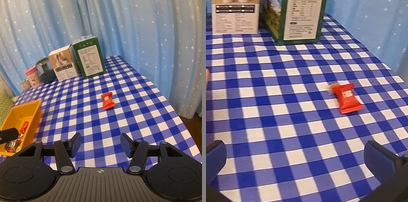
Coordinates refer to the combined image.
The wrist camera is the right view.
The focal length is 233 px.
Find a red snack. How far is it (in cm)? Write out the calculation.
Position in the image: (346, 98)
Opposite edges: (340, 83), (352, 112)
Size in pixels = √((352 - 340)² + (112 - 83)²) = 31 px
Physical size ≈ 6.6 cm
Depth = focal length × physical size / size in pixels = 233 × 6.6 / 31 = 49.6 cm
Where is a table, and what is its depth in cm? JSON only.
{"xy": [288, 126], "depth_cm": 41.6}
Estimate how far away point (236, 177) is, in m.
0.32
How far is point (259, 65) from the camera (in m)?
0.54
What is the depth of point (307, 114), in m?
0.45
